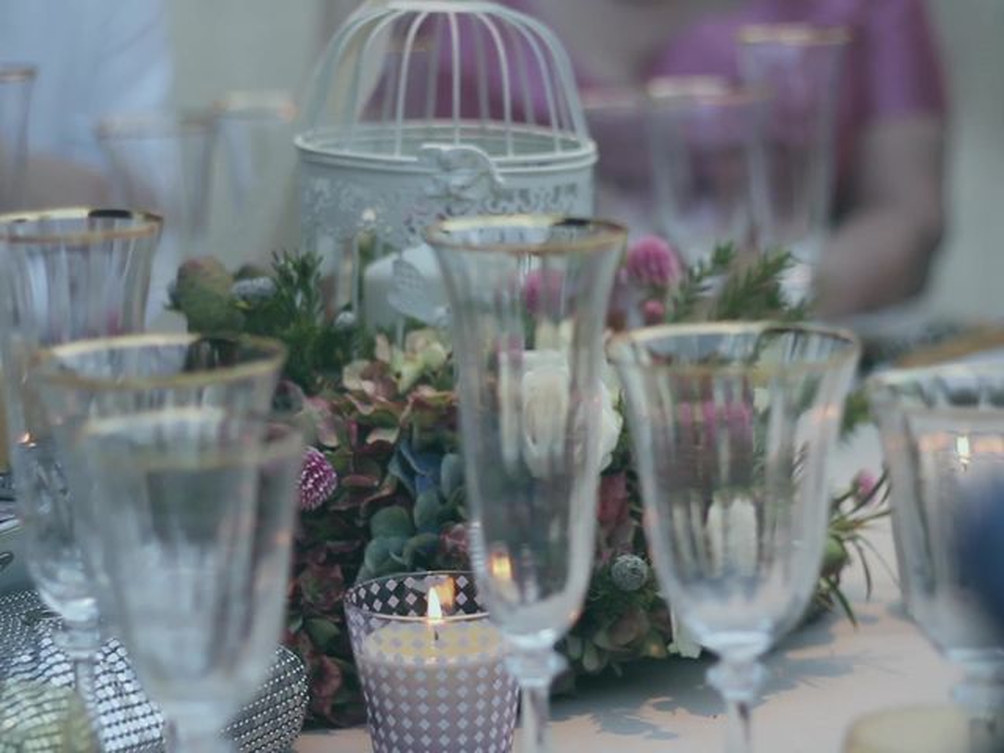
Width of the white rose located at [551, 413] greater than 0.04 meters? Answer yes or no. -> Yes.
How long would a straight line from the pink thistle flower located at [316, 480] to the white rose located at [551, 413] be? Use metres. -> 0.21 meters.
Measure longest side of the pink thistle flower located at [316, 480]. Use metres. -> 0.03 meters.
